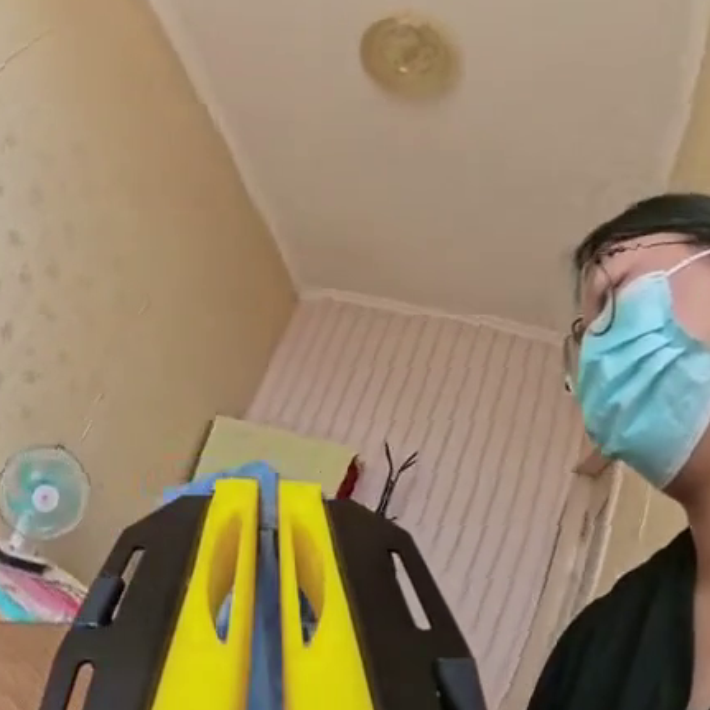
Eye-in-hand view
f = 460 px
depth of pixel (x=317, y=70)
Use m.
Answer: 2.16 m
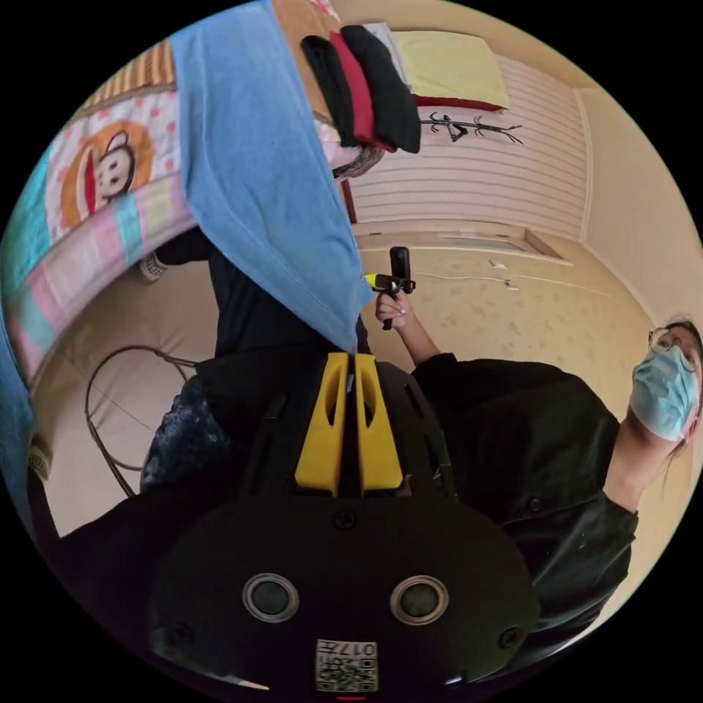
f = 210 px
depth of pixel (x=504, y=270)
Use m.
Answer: 1.21 m
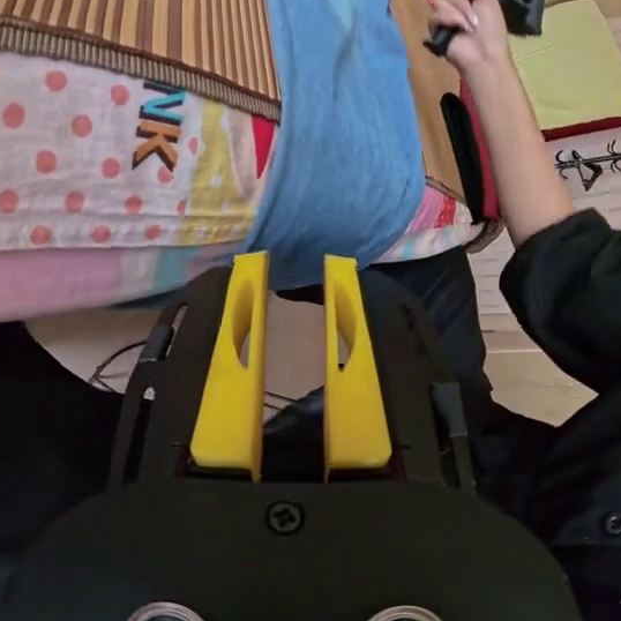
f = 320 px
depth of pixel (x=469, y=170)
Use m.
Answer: 0.75 m
